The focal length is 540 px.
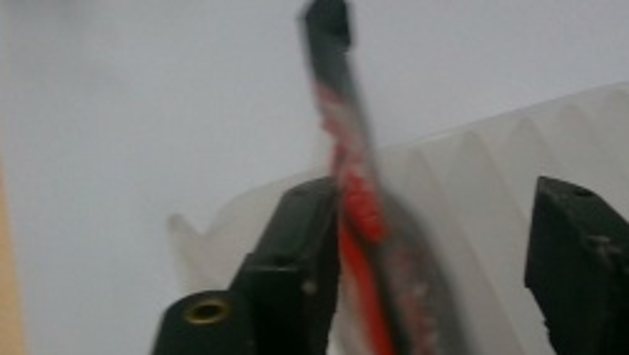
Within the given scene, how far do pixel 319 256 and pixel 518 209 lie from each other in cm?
14.0

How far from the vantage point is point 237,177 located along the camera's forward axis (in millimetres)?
284

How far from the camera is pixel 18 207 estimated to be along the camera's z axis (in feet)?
0.920

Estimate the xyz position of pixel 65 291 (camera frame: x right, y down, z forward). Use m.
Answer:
(-0.111, 0.052, 0.257)

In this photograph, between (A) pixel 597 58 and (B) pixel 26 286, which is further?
(A) pixel 597 58

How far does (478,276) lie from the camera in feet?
0.609

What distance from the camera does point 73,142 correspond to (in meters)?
0.299

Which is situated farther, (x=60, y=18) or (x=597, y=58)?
(x=60, y=18)

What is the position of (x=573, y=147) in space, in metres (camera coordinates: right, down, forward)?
(0.109, -0.013, 0.217)

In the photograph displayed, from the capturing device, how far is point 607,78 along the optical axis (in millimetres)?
309

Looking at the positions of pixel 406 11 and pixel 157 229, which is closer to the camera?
pixel 157 229

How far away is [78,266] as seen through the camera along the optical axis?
0.862 feet

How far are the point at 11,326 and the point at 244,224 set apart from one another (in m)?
0.138

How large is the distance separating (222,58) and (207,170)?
76 mm

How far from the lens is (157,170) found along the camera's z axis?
28.8 centimetres

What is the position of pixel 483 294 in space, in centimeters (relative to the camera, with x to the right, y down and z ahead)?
(6.0, 4.1, 18.3)

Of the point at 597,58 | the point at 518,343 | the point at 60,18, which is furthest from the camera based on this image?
the point at 60,18

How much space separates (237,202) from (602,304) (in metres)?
0.163

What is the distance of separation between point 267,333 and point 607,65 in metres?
0.317

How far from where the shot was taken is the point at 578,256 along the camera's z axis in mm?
77

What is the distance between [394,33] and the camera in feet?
1.092

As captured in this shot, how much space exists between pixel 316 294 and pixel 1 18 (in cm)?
34.1

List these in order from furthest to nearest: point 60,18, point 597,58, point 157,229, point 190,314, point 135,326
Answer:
point 60,18 > point 597,58 > point 157,229 > point 135,326 > point 190,314
